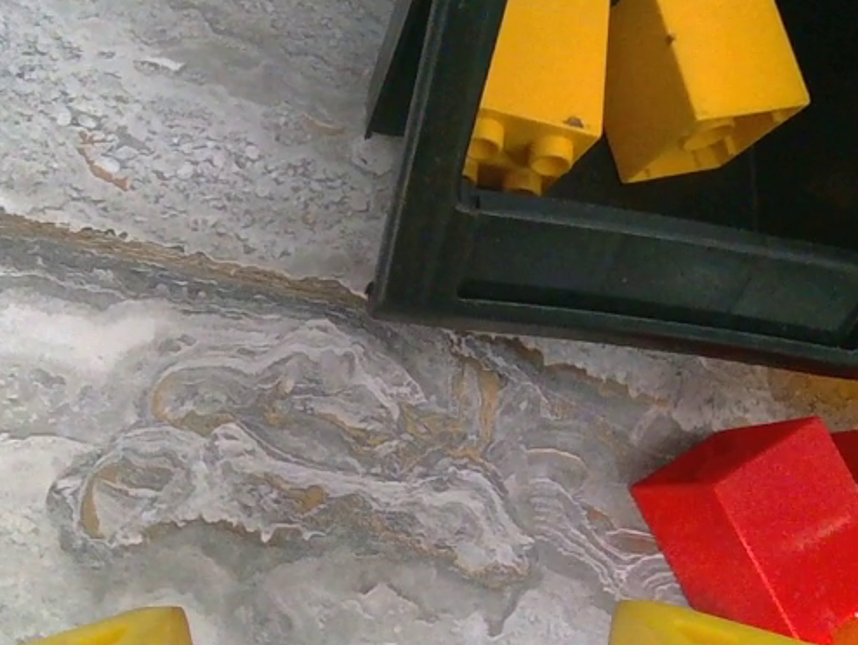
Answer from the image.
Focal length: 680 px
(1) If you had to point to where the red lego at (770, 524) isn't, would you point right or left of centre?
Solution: Left
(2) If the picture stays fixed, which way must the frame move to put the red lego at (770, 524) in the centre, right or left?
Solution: Right
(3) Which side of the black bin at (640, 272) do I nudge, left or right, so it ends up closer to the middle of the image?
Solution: Right
